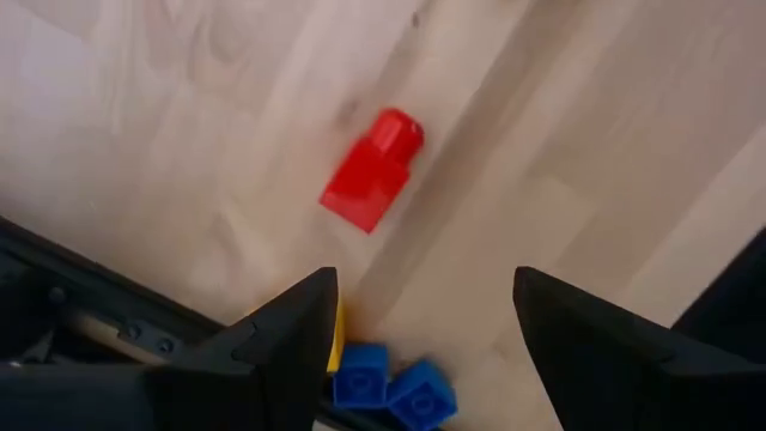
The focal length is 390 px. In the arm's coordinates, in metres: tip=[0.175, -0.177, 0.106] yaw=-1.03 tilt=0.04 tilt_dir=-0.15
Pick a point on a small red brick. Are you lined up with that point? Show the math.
Small red brick: at (374, 170)
Spot straight below the gripper: (399, 189)
Offset right in the picture ~ -0.014 m
Offset up in the picture ~ 0.017 m
Picture right, in the arm's axes = (cos(yaw), sin(yaw)) = (cos(-1.03), sin(-1.03)) = (0.515, -0.857)
Picture up, in the arm's axes = (-sin(yaw), cos(yaw)) = (0.857, 0.515)
Move = offset right * picture right + offset up * picture up = -0.014 * (0.515, -0.857) + 0.017 * (0.857, 0.515) = (0.007, 0.021) m
New position = tip + move = (0.175, -0.177) + (0.007, 0.021) = (0.182, -0.156) m
Length of the move = sqrt(0.007**2 + 0.021**2) = 0.022 m
Lined up (within 0.02 m)? 0.022 >= 0.02, so no
